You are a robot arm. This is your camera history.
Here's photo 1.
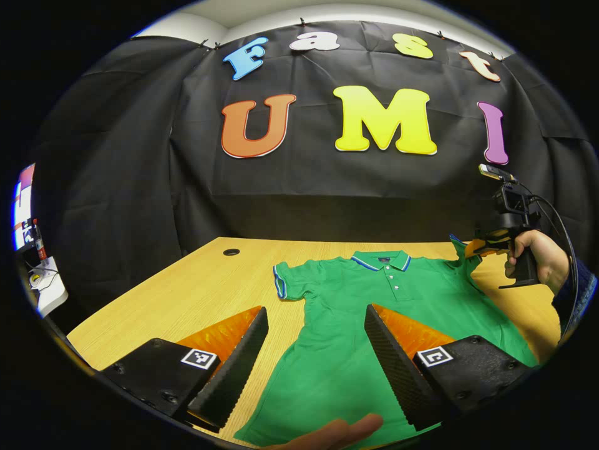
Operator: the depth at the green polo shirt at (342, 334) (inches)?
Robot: 9.4 in
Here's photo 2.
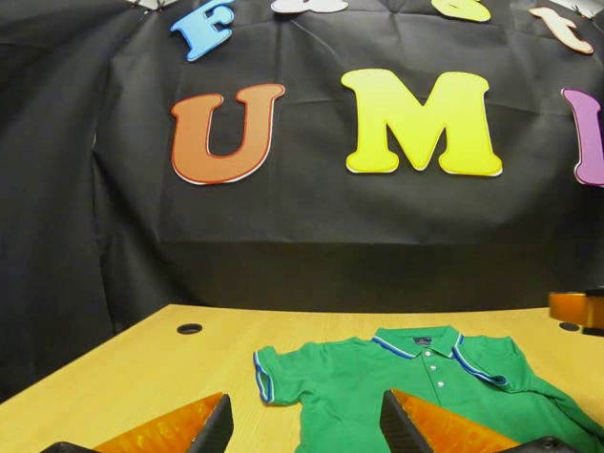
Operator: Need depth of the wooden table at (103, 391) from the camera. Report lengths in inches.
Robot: 11.4 in
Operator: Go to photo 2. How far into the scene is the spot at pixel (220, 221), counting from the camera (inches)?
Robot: 26.7 in
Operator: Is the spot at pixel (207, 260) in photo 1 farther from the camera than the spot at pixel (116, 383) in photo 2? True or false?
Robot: true
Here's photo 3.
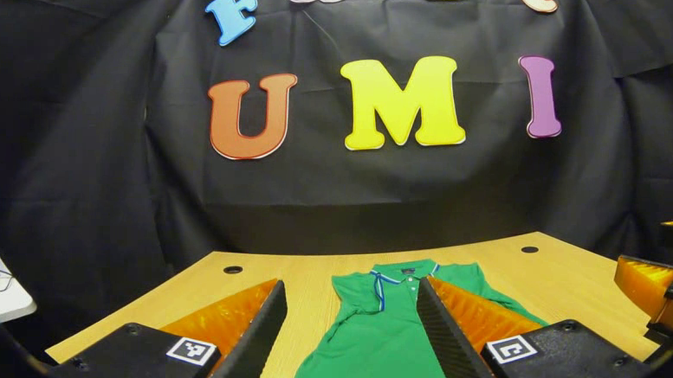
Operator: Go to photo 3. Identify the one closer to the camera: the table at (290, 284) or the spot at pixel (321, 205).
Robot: the table at (290, 284)
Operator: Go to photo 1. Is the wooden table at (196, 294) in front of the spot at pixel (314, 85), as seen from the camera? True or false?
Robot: true
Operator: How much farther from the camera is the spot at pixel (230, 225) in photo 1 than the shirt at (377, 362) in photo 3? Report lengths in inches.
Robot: 16.7 in
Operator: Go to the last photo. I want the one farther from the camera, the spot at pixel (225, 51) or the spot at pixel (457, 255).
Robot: the spot at pixel (225, 51)
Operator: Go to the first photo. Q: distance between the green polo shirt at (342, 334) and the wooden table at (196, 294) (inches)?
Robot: 11.5 in
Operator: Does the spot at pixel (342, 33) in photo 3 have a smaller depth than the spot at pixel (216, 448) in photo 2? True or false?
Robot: false
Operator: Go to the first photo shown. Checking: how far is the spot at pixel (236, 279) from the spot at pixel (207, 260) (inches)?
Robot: 6.4 in
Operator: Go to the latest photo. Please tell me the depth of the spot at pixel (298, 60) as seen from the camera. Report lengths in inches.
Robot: 30.5 in
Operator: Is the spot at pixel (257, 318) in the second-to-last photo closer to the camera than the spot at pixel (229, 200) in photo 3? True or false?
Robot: true
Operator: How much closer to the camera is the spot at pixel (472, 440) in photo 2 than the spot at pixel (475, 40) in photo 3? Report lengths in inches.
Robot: 24.0 in
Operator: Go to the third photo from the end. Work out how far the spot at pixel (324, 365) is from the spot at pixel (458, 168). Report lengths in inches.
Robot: 28.1 in
